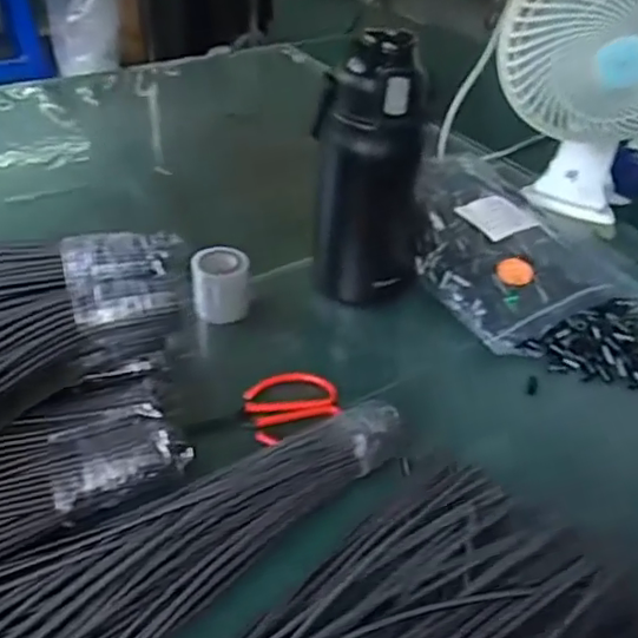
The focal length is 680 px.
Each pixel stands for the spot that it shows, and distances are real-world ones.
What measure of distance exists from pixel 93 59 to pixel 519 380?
2445 mm

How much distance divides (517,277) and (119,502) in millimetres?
382

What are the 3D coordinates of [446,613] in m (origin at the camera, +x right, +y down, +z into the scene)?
(0.072, 0.167, 0.389)

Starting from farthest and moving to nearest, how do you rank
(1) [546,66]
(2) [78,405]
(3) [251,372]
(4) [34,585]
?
(1) [546,66]
(3) [251,372]
(2) [78,405]
(4) [34,585]

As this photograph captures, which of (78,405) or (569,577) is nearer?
(569,577)

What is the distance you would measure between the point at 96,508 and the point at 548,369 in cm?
37.1

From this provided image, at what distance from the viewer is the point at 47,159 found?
829 millimetres

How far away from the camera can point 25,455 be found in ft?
1.463

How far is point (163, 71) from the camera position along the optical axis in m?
1.125

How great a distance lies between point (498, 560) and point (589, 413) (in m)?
0.194

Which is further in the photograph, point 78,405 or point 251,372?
point 251,372

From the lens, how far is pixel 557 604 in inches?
14.86

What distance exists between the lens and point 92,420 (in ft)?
1.515

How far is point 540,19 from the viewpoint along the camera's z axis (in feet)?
2.068

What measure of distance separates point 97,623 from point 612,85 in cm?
62.9

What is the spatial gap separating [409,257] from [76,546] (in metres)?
0.388

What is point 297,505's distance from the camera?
0.442m

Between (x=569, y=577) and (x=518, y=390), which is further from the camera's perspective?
(x=518, y=390)

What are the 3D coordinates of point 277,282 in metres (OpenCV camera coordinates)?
(-0.040, -0.035, 0.659)

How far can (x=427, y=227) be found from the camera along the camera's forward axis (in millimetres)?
662

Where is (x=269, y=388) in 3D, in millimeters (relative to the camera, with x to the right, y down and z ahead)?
(-39, 55, 540)

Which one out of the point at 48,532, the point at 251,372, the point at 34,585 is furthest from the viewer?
the point at 251,372

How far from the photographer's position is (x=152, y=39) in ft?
7.111
